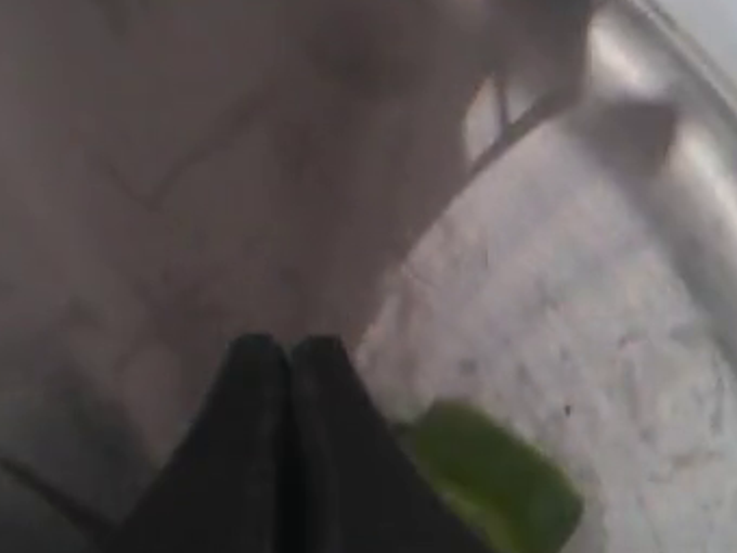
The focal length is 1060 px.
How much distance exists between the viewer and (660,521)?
0.208 meters

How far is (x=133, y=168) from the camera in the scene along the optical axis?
167 mm

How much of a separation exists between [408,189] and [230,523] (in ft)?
0.388

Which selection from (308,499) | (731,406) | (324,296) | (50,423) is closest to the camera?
(308,499)

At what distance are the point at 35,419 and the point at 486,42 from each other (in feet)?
0.371

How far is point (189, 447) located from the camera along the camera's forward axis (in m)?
0.093

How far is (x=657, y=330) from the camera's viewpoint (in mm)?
219

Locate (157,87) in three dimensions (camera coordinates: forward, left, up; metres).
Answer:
(0.172, 0.035, 0.031)

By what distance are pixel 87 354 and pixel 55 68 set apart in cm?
4.5

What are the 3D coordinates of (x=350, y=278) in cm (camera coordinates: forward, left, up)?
(18.4, 0.3, 0.0)

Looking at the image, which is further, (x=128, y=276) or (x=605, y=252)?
(x=605, y=252)

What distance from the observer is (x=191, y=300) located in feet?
0.549

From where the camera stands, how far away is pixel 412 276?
0.191 meters

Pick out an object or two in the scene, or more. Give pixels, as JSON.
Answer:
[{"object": "vegetable", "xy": [499, 476]}]

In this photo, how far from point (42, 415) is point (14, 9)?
0.205 feet

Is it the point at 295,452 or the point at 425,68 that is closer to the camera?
the point at 295,452

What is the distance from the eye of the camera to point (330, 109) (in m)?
0.189

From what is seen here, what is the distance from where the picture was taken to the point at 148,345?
0.162 metres
